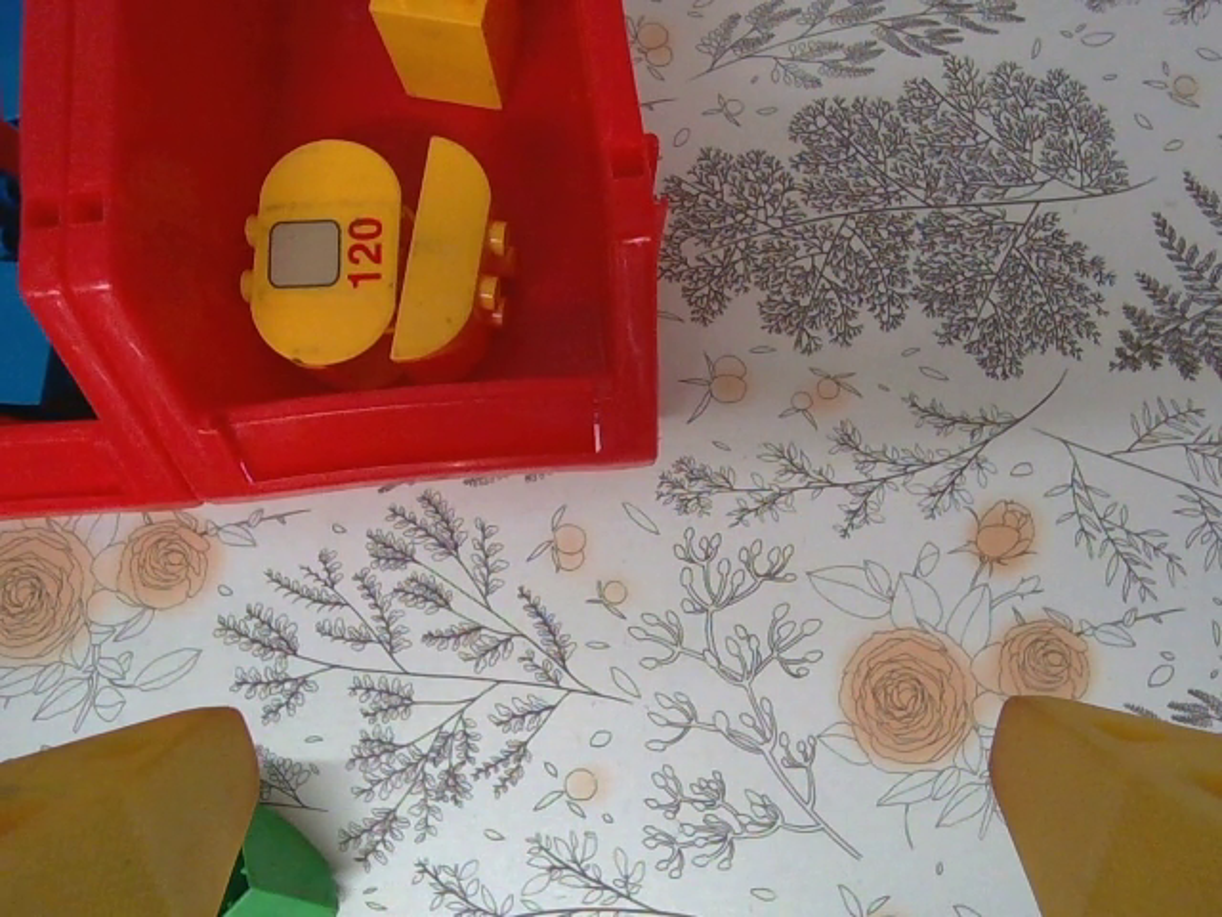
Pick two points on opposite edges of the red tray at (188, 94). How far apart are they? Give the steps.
Real size ≈ 13.0 cm
Edges: (23, 252), (655, 252)
Apparent size = 655 - 23 = 632 px
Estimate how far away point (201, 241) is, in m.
0.184
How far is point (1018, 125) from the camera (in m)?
0.241
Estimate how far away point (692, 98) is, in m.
0.242
